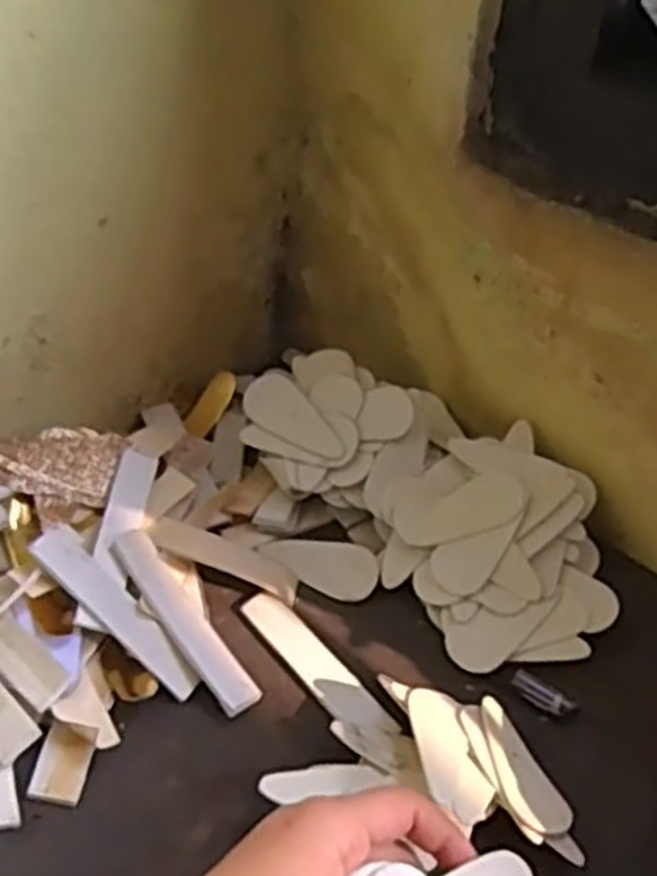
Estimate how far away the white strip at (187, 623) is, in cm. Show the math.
Edges: (122, 533), (248, 708)
True size ≈ 10.9 cm
Apparent size = sqrt((248 - 122)^2 + (708 - 533)^2) = 216 px
Focal length ≈ 900 px
Distance = focal length * true size / apparent size = 900 * 10.9 / 216 = 45.4 cm
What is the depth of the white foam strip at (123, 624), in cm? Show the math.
Edges: (41, 534), (192, 693)
True size ≈ 10.8 cm
Apparent size = sqrt((192 - 41)^2 + (693 - 534)^2) = 219 px
Distance = focal length * true size / apparent size = 900 * 10.8 / 219 = 44.4 cm
